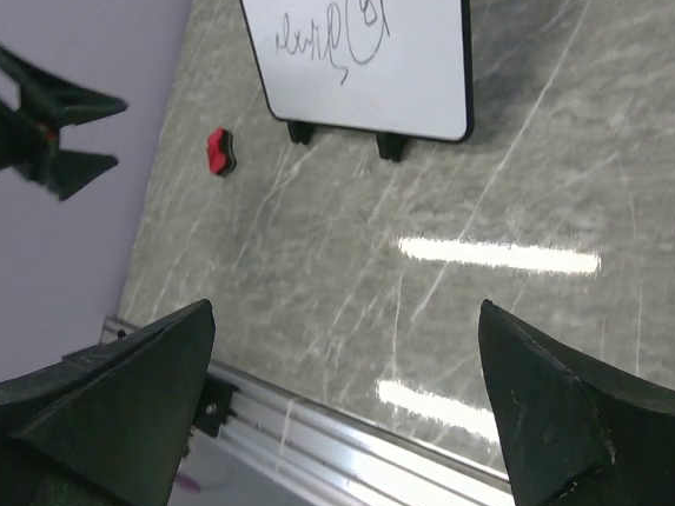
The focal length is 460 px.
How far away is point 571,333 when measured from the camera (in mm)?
344

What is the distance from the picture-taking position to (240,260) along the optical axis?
63.1cm

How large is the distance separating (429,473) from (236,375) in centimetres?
28.7

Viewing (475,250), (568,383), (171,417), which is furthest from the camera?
(475,250)

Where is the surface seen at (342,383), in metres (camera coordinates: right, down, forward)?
(0.005, 0.135, 0.481)

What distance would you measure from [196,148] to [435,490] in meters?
0.618

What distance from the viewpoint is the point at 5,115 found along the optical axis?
0.445 m

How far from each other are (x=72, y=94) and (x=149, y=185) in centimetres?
39.1

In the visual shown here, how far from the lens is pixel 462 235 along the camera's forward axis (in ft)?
1.384

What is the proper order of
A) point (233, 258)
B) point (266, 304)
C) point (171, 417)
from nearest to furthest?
point (171, 417) → point (266, 304) → point (233, 258)

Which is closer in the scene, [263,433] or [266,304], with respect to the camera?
[263,433]

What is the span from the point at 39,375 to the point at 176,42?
942 millimetres

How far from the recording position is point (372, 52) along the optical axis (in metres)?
0.436

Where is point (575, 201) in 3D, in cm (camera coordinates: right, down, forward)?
(19.1, -4.1, 36.1)

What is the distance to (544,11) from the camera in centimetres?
41.0

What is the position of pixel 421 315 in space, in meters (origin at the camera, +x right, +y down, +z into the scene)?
(0.079, 0.059, 0.434)

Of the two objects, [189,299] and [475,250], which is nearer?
[475,250]

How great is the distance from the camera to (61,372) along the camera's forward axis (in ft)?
0.298

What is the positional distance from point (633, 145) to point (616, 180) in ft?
0.096

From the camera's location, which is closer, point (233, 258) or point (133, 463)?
point (133, 463)

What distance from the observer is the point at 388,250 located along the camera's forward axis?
47.4 cm

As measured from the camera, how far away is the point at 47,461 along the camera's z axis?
74 mm

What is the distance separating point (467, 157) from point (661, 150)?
158mm
